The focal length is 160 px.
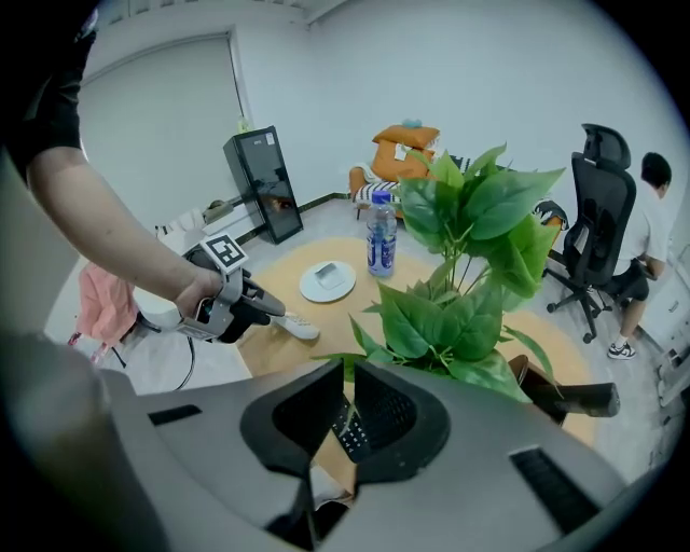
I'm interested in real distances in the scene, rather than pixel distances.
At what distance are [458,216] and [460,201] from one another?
15mm

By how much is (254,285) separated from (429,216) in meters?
0.275

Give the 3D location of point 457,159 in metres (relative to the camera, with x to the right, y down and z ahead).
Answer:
(1.024, -1.091, 1.129)

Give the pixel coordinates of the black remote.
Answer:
[347, 427]

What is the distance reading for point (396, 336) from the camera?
14.9 centimetres

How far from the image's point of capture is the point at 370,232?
1.173ft

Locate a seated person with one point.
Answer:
(640, 231)

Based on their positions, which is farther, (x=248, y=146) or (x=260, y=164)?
(x=260, y=164)

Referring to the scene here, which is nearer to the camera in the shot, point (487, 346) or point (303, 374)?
point (303, 374)

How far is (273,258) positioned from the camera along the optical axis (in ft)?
4.674

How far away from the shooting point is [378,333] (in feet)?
1.037

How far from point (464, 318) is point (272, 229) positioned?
167.6 centimetres

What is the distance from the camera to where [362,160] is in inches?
71.91

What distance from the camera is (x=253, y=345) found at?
1.060 ft

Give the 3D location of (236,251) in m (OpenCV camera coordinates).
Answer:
(-0.182, -0.043, 0.240)

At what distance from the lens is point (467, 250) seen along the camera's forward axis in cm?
13.0

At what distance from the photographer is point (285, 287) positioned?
44.8 centimetres

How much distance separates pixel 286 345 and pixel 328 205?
2234 mm

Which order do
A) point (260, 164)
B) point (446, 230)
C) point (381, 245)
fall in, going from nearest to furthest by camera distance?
point (446, 230), point (381, 245), point (260, 164)
